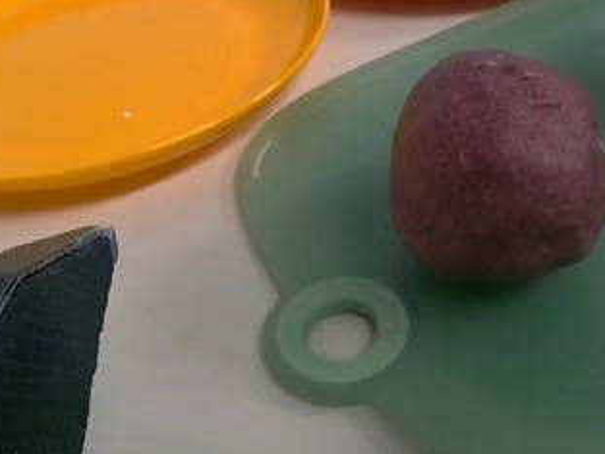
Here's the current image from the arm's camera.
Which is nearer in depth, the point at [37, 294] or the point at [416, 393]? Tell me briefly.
The point at [37, 294] is the nearer one.
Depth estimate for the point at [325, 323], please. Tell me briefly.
Looks like 0.196 meters.
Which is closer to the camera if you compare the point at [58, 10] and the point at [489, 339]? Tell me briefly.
The point at [489, 339] is closer.
